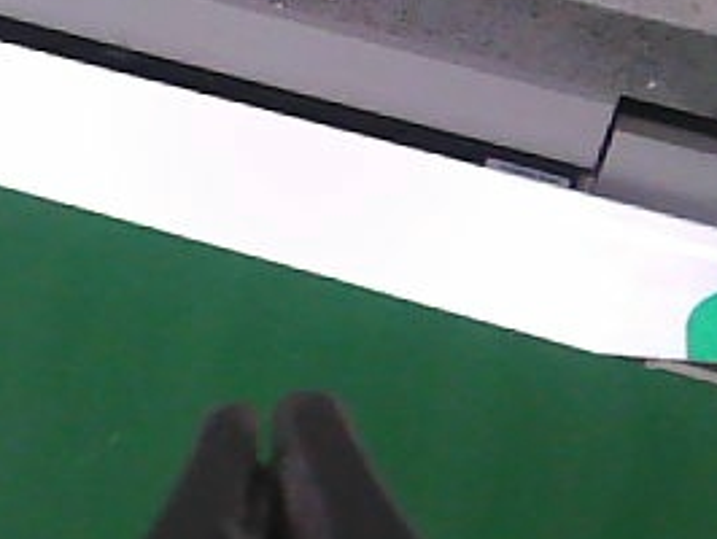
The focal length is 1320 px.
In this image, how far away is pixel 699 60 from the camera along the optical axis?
547mm

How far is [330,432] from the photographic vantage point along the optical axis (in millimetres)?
105

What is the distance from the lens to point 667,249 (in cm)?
58.1

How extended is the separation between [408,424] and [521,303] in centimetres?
16.9

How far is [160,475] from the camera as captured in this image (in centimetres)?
34.6

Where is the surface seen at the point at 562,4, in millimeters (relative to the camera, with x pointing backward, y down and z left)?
(-543, -109, -83)

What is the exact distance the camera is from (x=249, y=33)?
58.4 centimetres

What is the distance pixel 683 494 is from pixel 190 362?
0.457ft

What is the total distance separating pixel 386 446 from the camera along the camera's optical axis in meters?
0.369

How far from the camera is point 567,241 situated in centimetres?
57.1

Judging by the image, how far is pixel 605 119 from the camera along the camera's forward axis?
58.4 cm

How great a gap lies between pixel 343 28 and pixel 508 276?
129 millimetres

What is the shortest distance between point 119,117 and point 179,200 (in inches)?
2.41

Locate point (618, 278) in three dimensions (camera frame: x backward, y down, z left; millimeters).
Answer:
(-558, 3, -107)

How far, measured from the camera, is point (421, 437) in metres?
0.373

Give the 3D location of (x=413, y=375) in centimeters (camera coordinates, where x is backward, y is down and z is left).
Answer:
(-39.0, 3.0, -1.6)

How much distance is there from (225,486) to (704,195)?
53.3 cm
